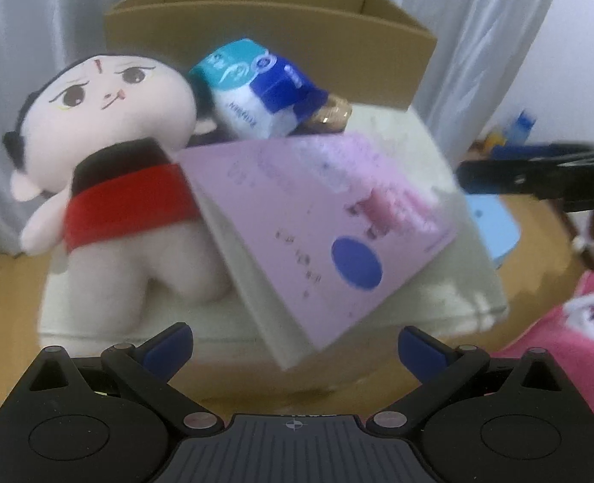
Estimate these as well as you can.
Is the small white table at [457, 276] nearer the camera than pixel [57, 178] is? nope
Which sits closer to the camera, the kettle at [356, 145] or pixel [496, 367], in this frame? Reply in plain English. I can't tell, because I don't see any kettle.
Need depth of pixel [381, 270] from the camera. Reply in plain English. The depth at pixel [381, 270] is 18.8 cm.
